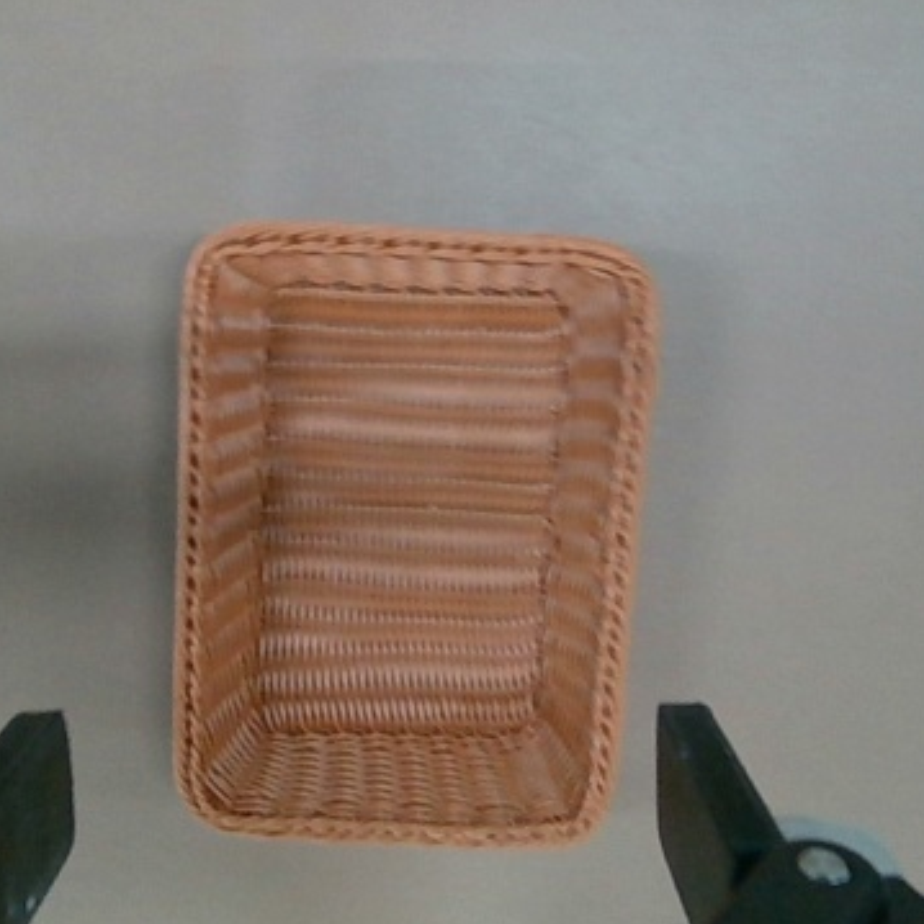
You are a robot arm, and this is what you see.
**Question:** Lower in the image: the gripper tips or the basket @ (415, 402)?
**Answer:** the gripper tips

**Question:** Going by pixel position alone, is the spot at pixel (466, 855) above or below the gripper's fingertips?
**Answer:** below

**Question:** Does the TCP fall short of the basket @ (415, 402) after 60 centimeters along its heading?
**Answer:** no

